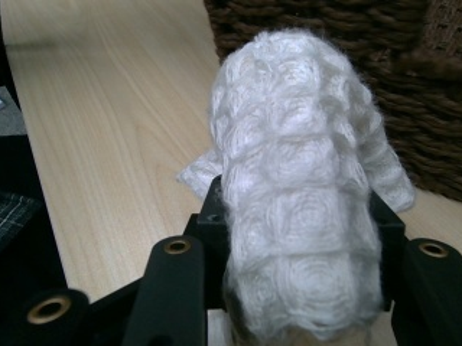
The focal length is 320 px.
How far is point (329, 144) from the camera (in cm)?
6.5
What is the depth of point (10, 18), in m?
0.328
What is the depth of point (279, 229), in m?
0.062
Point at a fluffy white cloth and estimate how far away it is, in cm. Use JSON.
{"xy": [301, 156], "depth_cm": 6.5}
